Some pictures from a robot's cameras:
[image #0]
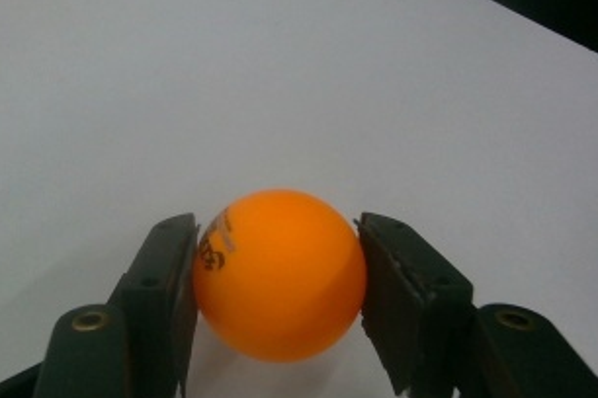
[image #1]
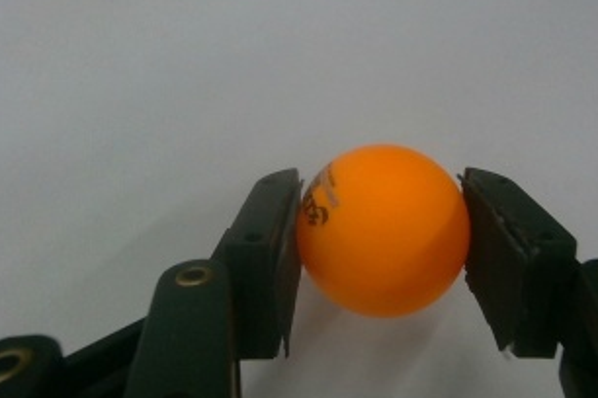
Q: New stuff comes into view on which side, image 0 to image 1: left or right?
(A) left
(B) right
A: (A) left
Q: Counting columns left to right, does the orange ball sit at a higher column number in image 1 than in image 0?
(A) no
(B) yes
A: (B) yes
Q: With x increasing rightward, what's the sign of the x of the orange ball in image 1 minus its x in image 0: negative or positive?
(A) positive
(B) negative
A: (A) positive
